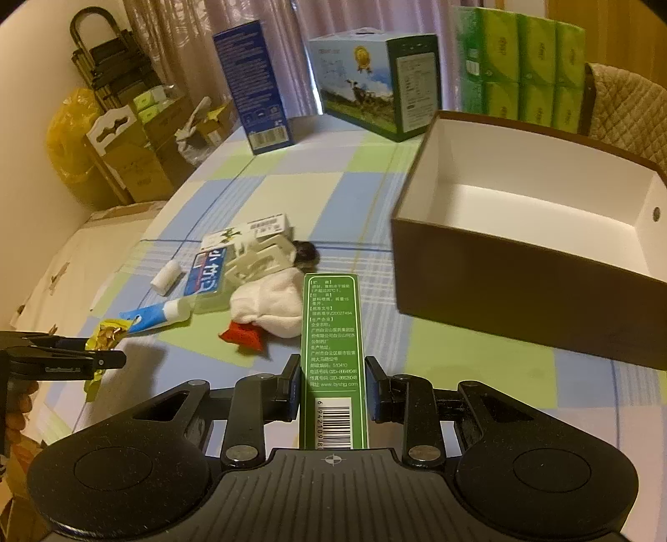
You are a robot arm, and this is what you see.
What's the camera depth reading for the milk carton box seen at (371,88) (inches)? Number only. 19
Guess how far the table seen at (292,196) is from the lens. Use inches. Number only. 18
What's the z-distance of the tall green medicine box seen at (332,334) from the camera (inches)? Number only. 5
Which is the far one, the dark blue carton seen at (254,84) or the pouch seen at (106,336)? dark blue carton
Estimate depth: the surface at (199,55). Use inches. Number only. 48
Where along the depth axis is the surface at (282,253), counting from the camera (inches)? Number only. 13
